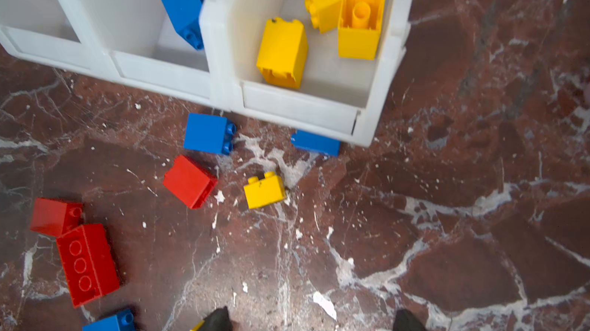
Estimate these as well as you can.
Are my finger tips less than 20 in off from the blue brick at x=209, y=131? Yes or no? Yes.
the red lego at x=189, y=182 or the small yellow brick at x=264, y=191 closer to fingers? small yellow brick
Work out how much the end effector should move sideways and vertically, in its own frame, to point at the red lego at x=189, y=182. Left: 4.2 in, down: 0.8 in.
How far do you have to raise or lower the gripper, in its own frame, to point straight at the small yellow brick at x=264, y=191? Down: 0.9 in.
